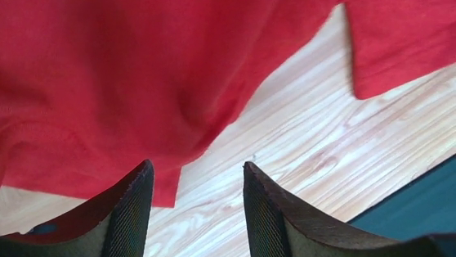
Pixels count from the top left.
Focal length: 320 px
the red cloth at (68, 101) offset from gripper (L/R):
Left: 6.0 centimetres.
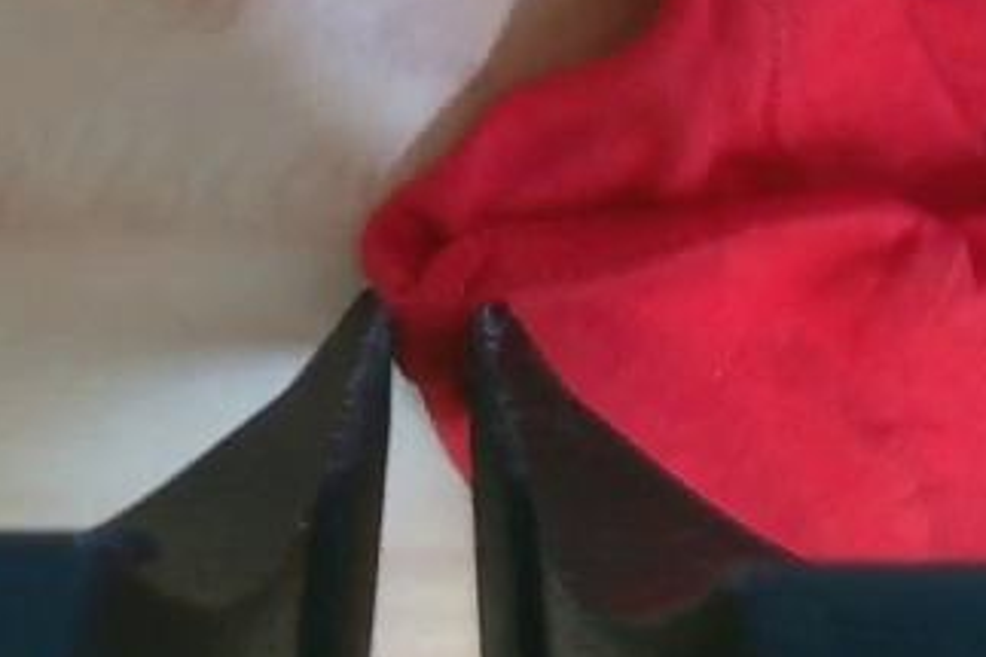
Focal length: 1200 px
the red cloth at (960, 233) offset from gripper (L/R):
Right: 7.6 centimetres.
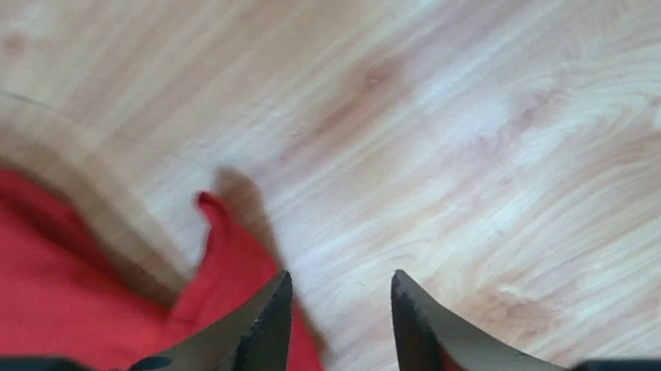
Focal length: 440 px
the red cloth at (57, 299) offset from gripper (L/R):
Left: 13.9 centimetres.
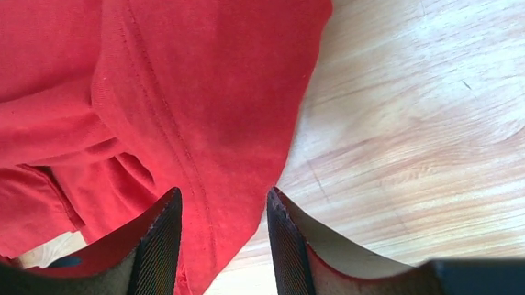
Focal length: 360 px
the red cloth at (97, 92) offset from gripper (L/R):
Left: 6.0 centimetres.
